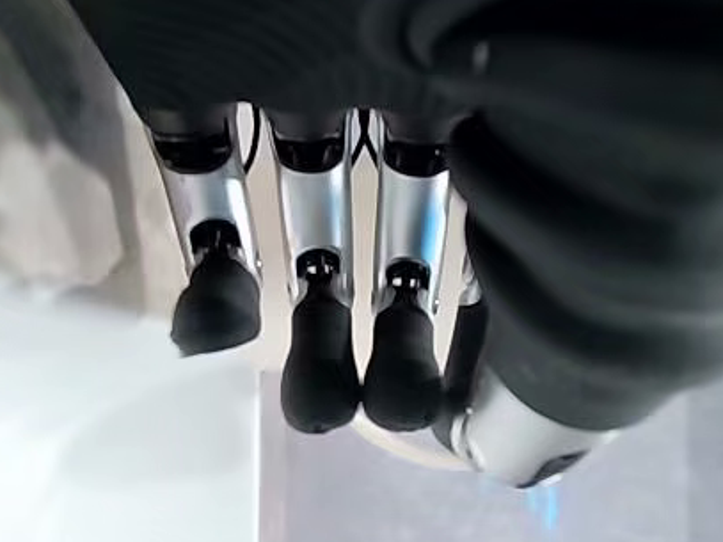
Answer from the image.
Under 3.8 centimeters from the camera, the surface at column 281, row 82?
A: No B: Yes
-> A
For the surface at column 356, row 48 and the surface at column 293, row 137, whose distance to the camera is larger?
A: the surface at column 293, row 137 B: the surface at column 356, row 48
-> A
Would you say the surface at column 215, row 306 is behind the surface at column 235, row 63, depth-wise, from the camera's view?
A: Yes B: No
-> A
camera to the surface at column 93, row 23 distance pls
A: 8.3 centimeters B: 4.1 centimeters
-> A
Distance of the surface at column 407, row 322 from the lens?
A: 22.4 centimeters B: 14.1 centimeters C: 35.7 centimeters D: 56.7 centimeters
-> B
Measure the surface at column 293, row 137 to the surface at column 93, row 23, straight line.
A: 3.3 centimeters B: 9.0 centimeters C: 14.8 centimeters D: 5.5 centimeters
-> D
